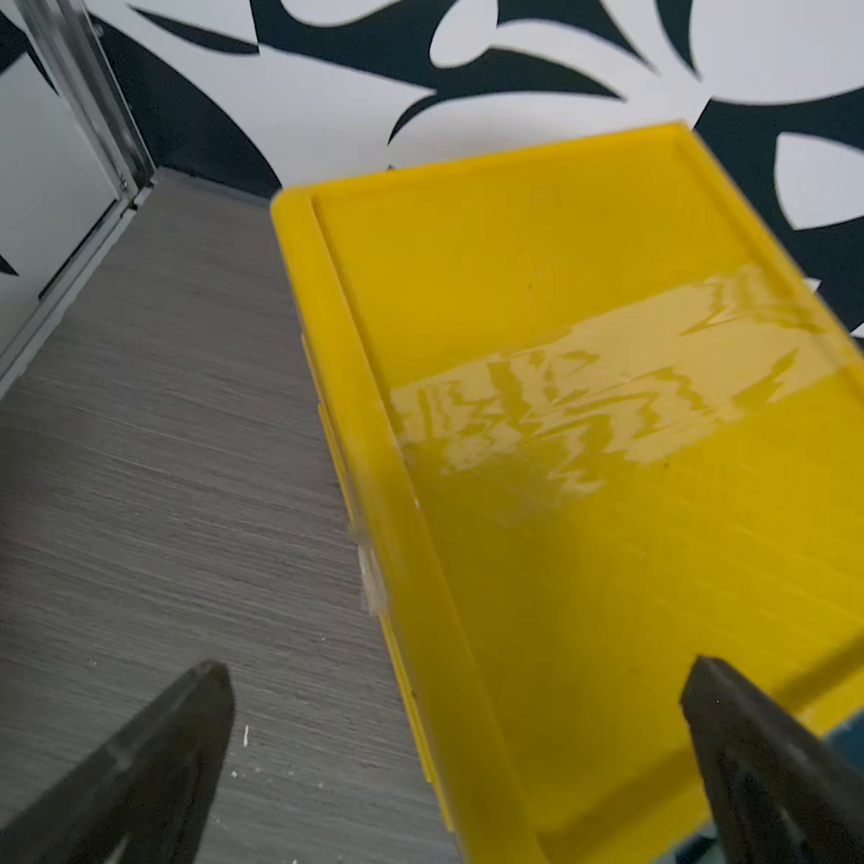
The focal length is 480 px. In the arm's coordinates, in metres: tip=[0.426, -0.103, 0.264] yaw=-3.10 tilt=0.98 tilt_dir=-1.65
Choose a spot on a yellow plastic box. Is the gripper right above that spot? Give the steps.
Yellow plastic box: at (636, 469)
Where the gripper would land: (436, 691)
Error right in the picture ≈ 0.059 m
Error up in the picture ≈ 0.054 m
Picture right, in the arm's axes = (cos(yaw), sin(yaw)) = (cos(-3.10), sin(-3.10)) = (-0.999, -0.042)
Picture up, in the arm's axes = (-sin(yaw), cos(yaw)) = (0.042, -0.999)
Move = error right × picture right + error up × picture up = 0.059 × (-0.999, -0.042) + 0.054 × (0.042, -0.999) = (-0.057, -0.056) m
Target = tip + move = (0.426, -0.103) + (-0.057, -0.056) = (0.369, -0.159) m
Length of the move = √((-0.057)² + (-0.056)²) = 0.080 m
Lined up (within 0.02 m)? 0.080 ≥ 0.02, so no
